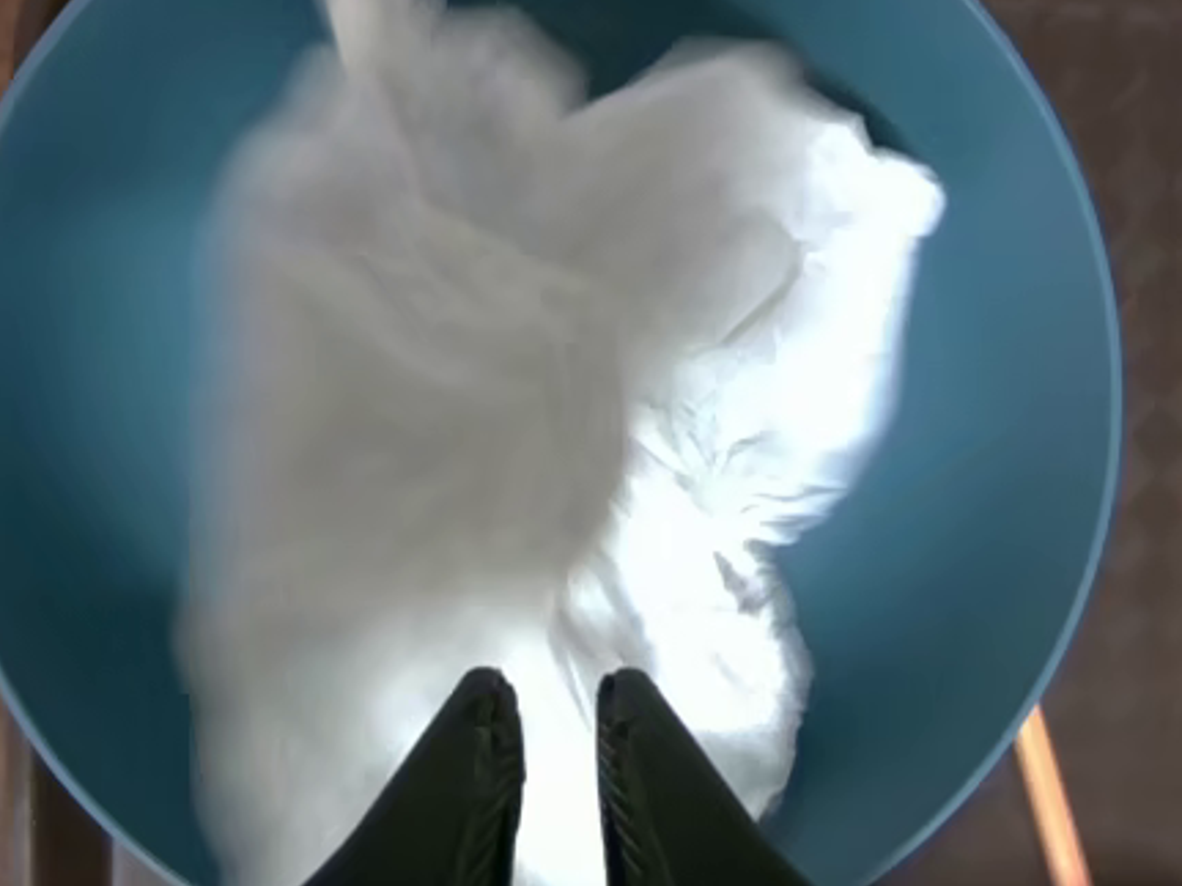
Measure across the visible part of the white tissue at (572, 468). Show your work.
Physical span ≈ 12.7 cm
Edge pixels: (226, 373), (800, 531)
Span in pixels = √((800 − 226)² + (531 − 373)²) = 595 px
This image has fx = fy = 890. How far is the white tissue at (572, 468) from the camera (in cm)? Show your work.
Distance = focal length × physical span ÷ span in pixels = 890 × 12.7 ÷ 595 = 19.0 cm
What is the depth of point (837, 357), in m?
0.188
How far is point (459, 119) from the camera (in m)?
0.183
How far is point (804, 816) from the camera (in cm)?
17.2
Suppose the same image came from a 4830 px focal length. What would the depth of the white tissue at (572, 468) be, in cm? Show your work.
Distance = focal length × physical span ÷ span in pixels = 4830 × 12.7 ÷ 595 = 103.1 cm
